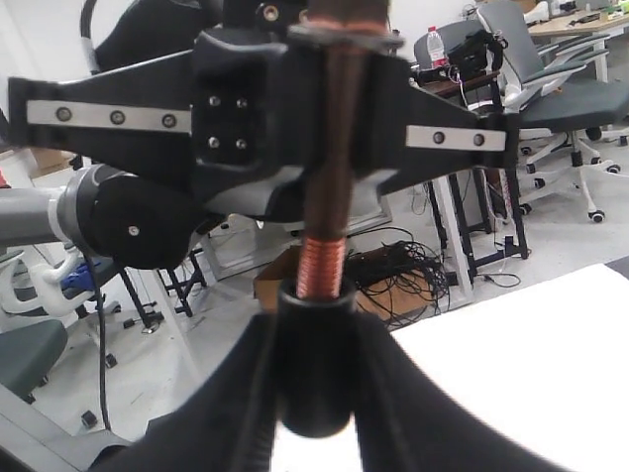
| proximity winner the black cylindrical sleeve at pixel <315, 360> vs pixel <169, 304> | the black cylindrical sleeve at pixel <315, 360> |
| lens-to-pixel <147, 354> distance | 249.6 centimeters |
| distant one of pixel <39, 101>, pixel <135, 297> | pixel <135, 297> |
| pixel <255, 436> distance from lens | 7.7 centimeters |
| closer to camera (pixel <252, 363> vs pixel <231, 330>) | pixel <252, 363> |
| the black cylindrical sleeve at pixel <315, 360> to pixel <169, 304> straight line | 193.7 centimeters |
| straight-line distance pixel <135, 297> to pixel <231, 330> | 72.1 centimeters |
